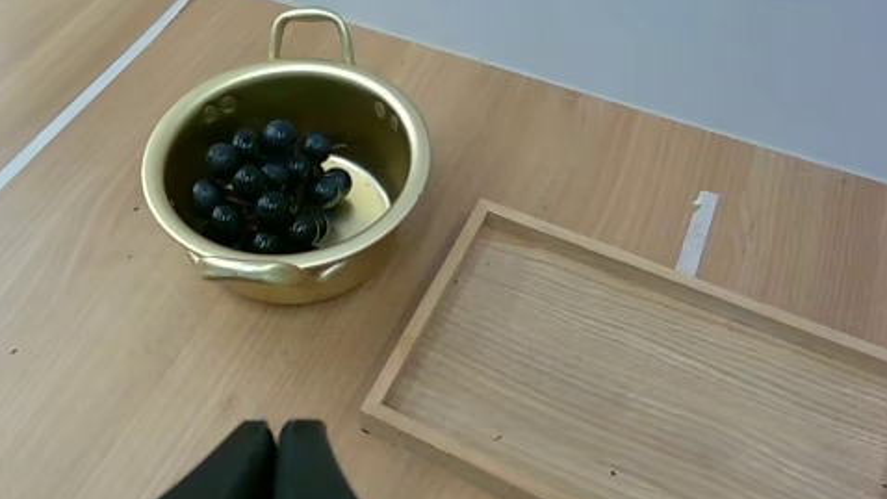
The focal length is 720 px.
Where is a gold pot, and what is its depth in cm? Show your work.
Location: (375, 125)
Endpoints: (213, 78), (374, 270)
Apparent span = √((374 − 213)² + (270 − 78)²) = 251 px
Actual span ≈ 16.0 cm
Depth = focal length × actual span ÷ apparent span = 720 × 16.0 ÷ 251 = 45.9 cm
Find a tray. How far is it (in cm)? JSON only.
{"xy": [737, 446], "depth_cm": 37.0}
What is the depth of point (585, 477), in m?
0.364
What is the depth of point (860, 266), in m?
0.439
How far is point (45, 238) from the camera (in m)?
0.478
